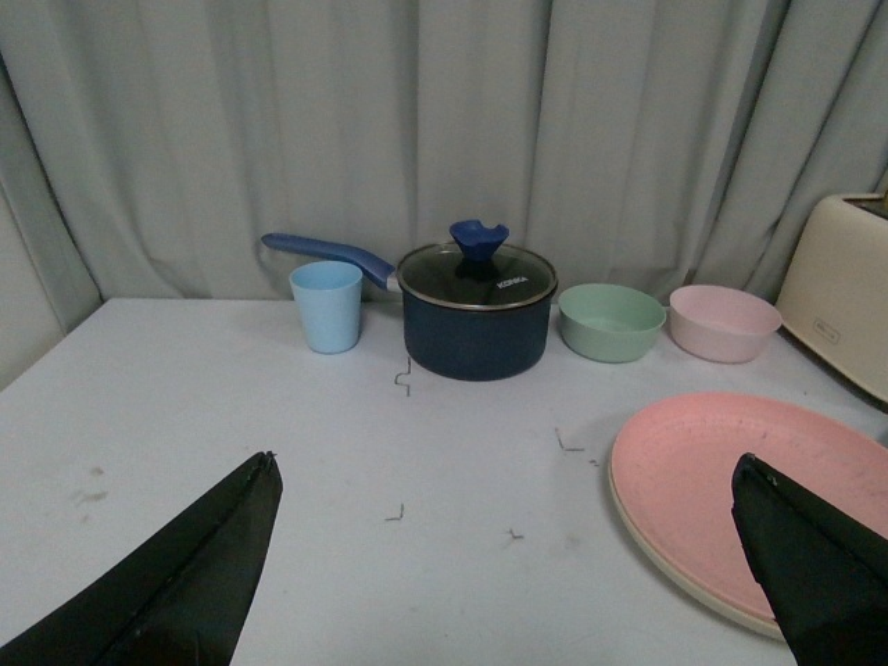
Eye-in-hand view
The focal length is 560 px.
**What distance is the pink plate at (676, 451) from the robot's fingertips?**
The separation between the fingertips and the pink plate measures 41.7 centimetres.

